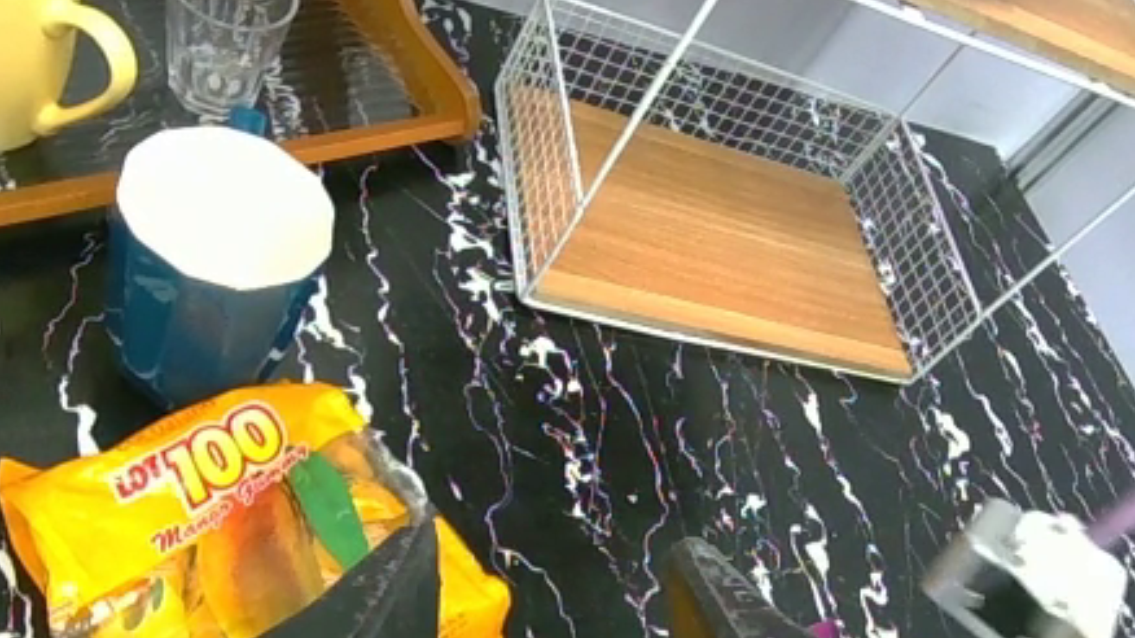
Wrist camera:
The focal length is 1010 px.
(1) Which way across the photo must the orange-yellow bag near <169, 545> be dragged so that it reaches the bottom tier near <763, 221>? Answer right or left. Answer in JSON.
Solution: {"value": "right"}
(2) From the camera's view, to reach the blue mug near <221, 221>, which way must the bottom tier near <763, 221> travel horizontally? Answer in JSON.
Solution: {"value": "left"}
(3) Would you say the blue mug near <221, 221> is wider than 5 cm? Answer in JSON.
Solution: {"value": true}
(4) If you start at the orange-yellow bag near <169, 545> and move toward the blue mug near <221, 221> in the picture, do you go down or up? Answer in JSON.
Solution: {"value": "up"}
